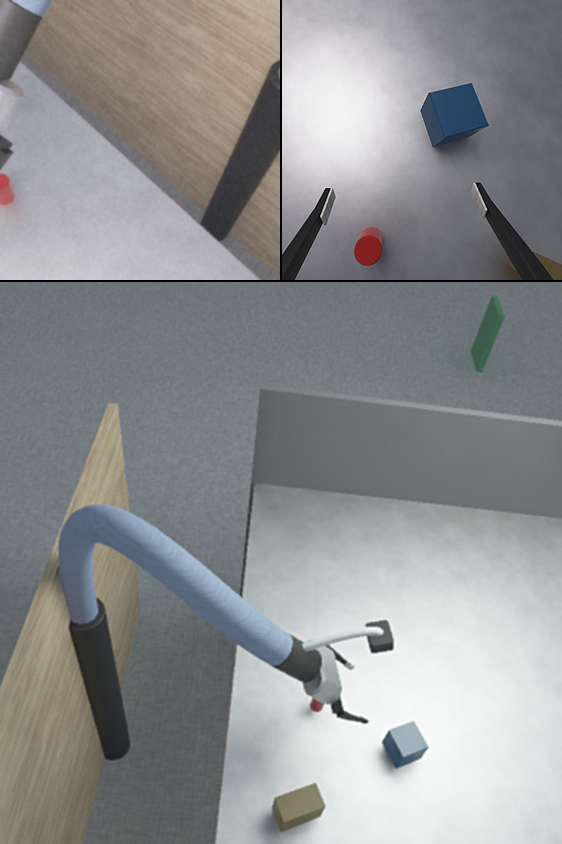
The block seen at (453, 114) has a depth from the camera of 0.223 m.
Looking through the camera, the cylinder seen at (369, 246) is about 0.186 m away.
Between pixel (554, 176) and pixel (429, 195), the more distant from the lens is pixel (554, 176).
